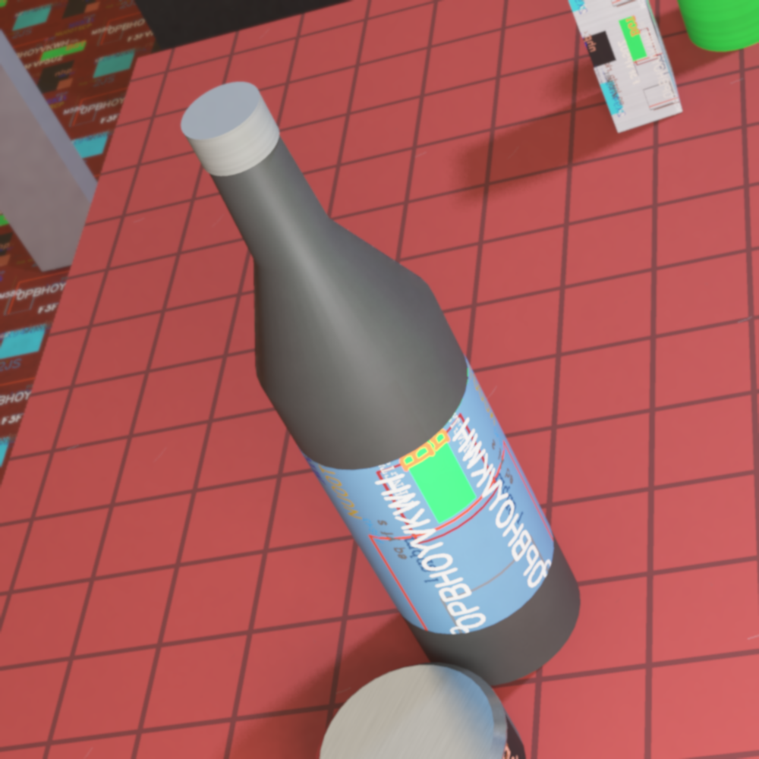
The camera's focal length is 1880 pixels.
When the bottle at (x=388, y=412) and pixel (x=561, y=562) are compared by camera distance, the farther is pixel (x=561, y=562).
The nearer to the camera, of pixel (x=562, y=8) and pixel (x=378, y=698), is pixel (x=378, y=698).
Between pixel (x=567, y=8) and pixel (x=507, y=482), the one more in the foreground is pixel (x=507, y=482).
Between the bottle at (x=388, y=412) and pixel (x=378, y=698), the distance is 15.2 centimeters.
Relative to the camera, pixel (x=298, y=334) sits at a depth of 69.5 centimeters.
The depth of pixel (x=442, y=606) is 78.7 centimeters.
